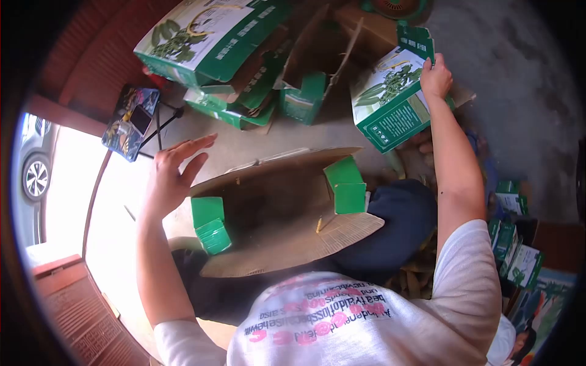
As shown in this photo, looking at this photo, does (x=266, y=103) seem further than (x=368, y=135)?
Yes

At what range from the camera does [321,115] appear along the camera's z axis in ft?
2.48

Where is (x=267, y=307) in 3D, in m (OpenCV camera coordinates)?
(-0.062, 0.200, 0.246)

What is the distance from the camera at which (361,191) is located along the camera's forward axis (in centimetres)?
38.8

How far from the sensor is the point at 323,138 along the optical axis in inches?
30.38

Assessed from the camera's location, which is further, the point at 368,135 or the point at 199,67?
the point at 368,135

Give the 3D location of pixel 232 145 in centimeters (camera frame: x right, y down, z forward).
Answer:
(-29.4, -14.6, 69.2)

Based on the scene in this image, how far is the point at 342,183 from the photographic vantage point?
380 mm

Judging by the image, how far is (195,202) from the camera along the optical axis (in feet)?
1.11

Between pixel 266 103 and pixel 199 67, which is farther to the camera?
pixel 266 103

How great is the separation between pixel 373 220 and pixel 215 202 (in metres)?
0.31

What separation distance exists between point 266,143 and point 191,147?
0.54 m

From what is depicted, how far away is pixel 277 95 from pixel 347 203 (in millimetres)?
473

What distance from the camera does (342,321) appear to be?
192 millimetres

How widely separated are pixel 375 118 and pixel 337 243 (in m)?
0.32

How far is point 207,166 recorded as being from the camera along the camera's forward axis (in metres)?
0.69

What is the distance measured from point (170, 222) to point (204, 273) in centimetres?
54.9

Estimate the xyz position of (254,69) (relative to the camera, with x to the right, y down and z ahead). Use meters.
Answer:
(-0.157, -0.338, 0.474)

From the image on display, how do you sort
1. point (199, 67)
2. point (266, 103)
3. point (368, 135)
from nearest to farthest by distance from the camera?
point (199, 67), point (368, 135), point (266, 103)

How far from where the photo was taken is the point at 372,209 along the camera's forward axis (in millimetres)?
381

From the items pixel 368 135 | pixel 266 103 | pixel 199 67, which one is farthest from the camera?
pixel 266 103

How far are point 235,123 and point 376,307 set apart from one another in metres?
0.65

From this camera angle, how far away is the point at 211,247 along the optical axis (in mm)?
332
